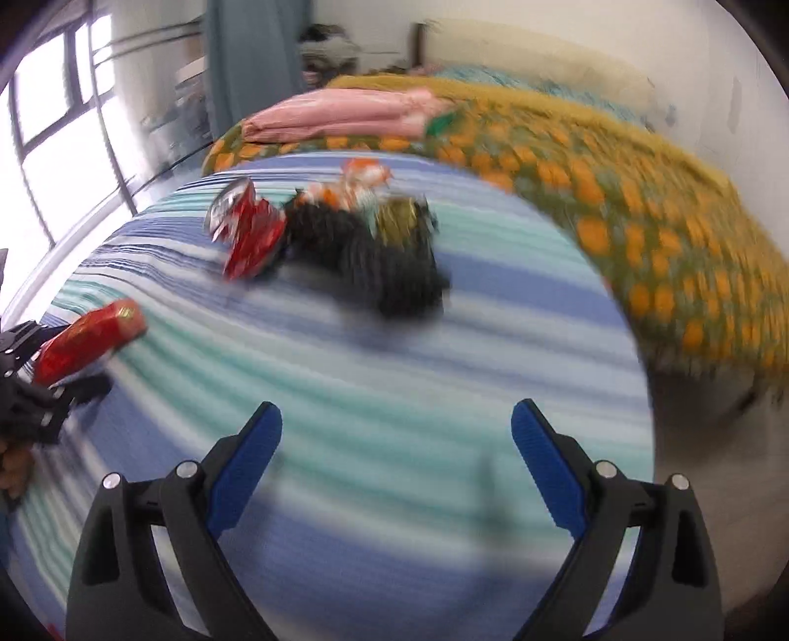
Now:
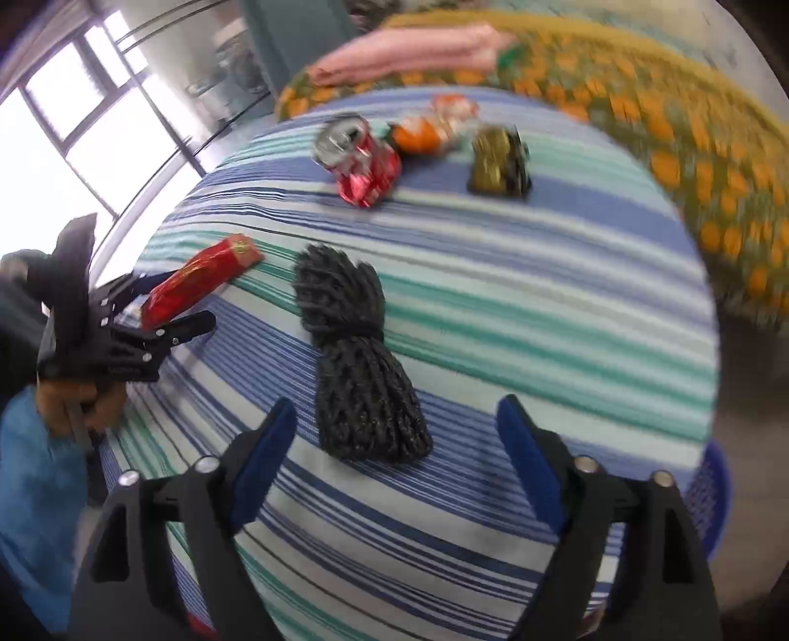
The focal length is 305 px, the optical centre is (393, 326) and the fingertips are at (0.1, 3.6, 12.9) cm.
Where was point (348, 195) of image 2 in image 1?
[231, 269]
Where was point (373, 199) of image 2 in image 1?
[251, 275]
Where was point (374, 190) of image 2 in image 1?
[253, 265]
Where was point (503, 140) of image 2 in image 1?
[409, 212]
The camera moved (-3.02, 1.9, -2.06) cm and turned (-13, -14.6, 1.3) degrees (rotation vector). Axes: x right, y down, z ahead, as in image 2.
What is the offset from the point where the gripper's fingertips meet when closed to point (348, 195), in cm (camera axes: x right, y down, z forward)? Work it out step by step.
Match in image 1: (231, 269)
Lens distortion: too large to triangulate
Depth by eye ~ 22.7 cm
Right of the camera ~ -3.6 cm
Down from the camera ~ -10.5 cm
From the fingertips = (right, down, depth) - fingertips = (-3.6, -10.5, 22.7) - (0.1, 3.6, 12.9) = (-3.7, -14.1, 9.8) cm
If I closed now, would that point be between the fingertips? no
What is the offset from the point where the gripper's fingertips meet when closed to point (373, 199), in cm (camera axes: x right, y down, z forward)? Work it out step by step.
Match in image 1: (251, 275)
Lens distortion: too large to triangulate
Depth by eye ~ 22.7 cm
Right of the camera ~ -1.6 cm
Down from the camera ~ -10.1 cm
From the fingertips = (right, down, depth) - fingertips = (-1.6, -10.1, 22.7) - (0.1, 3.6, 12.9) = (-1.7, -13.7, 9.8) cm
If I closed now, would that point be between the fingertips? no
